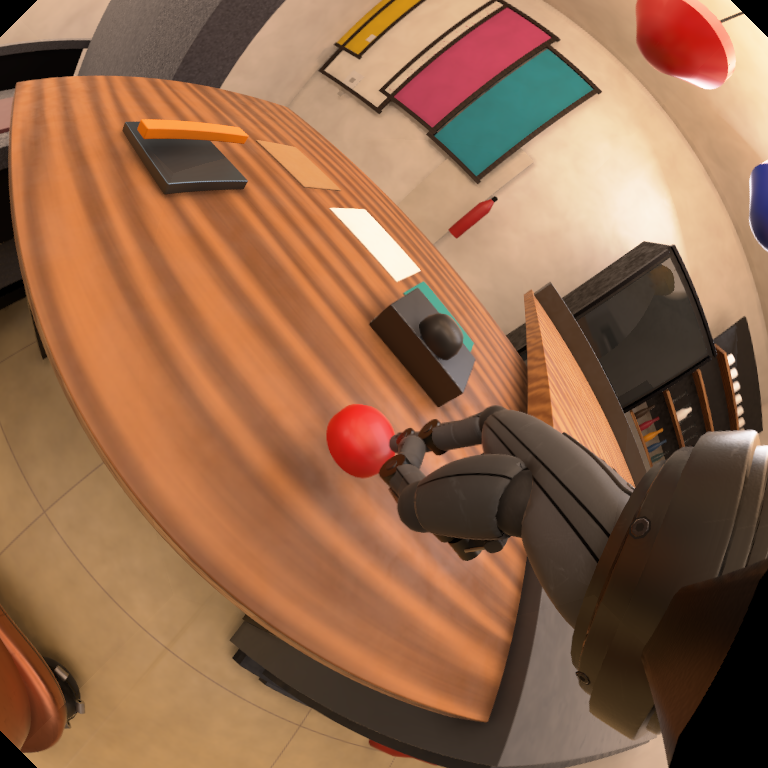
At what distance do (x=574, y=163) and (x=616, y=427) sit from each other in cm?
234.4

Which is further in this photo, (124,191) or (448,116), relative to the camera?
(448,116)

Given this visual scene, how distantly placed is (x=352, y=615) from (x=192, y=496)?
0.13 metres

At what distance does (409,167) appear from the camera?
2.56 m

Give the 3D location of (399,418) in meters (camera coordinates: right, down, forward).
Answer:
(0.016, 0.035, 0.312)

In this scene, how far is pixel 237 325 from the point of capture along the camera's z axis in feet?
0.75

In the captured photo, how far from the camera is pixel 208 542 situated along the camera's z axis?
0.14m

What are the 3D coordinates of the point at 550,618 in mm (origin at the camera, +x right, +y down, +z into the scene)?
(207, 291, 271)

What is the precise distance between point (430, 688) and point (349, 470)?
8.15 inches

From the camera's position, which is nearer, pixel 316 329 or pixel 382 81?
pixel 316 329

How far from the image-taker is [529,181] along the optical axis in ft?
7.22

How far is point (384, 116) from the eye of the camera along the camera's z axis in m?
2.35

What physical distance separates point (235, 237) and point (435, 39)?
3.53 m

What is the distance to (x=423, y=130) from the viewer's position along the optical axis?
231.0 cm

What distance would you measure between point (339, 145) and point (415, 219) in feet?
4.09

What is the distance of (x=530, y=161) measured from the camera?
2.08 metres

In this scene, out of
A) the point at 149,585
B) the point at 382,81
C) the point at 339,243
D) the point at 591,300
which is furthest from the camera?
the point at 382,81

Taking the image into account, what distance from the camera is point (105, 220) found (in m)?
0.17

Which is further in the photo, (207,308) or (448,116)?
(448,116)

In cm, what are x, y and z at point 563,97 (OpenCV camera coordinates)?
(158.9, -253.5, 158.1)

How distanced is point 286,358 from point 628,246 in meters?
3.22

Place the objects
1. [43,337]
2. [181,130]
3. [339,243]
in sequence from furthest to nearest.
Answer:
[339,243] → [181,130] → [43,337]

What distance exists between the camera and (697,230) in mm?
1605
